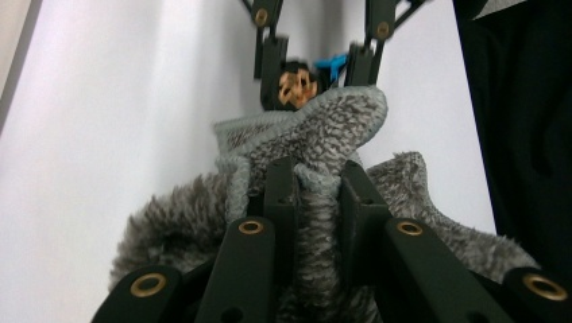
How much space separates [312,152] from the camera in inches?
3.73

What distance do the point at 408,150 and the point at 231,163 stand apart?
13.2 cm

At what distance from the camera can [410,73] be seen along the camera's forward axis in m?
0.202

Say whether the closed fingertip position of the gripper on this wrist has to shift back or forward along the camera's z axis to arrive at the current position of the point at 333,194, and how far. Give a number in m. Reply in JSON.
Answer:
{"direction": "back", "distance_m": 0.021}

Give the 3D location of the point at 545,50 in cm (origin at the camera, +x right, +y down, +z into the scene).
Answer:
(24.6, -10.6, 27.6)

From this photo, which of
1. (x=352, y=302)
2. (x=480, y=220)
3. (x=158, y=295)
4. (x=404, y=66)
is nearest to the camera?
(x=158, y=295)

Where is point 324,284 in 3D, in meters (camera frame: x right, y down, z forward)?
(0.011, 0.035, 0.083)

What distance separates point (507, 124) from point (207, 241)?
0.923ft

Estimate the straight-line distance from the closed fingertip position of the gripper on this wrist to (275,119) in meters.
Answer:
0.028

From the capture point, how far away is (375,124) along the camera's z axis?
0.096 meters

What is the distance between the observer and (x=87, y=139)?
0.189 meters

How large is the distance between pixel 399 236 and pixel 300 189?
0.119ft

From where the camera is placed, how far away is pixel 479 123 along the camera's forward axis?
0.904 ft

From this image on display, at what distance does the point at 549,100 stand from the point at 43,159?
394mm

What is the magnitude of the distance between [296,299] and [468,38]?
0.359m

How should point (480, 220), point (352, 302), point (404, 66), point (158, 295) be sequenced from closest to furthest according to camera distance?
point (158, 295)
point (352, 302)
point (480, 220)
point (404, 66)

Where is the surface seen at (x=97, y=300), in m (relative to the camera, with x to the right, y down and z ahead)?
(-0.109, 0.080, 0.167)

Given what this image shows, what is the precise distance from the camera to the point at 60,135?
189mm

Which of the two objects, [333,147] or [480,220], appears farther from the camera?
[480,220]

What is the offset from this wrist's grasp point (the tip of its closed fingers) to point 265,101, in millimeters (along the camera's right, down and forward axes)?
(-20, -37, 30)

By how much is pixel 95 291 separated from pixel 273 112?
14.7cm

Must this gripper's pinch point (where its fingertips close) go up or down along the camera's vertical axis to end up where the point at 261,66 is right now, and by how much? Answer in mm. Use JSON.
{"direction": "up", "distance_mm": 53}

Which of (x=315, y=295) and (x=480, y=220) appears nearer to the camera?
(x=315, y=295)

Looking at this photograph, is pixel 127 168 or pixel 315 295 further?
pixel 127 168

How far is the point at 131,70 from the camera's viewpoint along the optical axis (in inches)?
7.88

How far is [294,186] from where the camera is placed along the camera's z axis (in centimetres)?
8.6

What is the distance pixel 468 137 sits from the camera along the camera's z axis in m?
0.191
